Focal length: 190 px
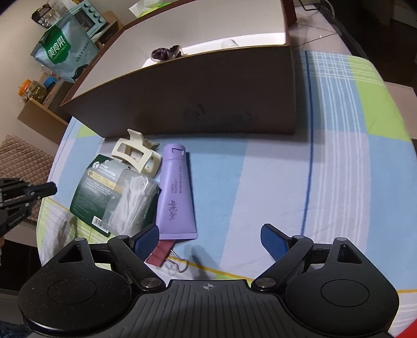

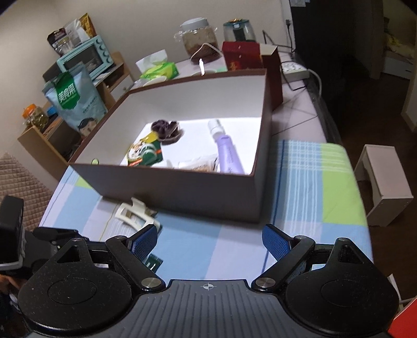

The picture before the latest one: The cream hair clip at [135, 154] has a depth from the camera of 25 centimetres.
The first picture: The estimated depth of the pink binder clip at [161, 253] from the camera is 20 centimetres.
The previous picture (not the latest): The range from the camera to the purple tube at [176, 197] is 21 centimetres.
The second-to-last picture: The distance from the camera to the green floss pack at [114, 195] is 23 centimetres.
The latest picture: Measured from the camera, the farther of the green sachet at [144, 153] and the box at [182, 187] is the green sachet.
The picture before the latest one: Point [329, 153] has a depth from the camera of 18 centimetres.
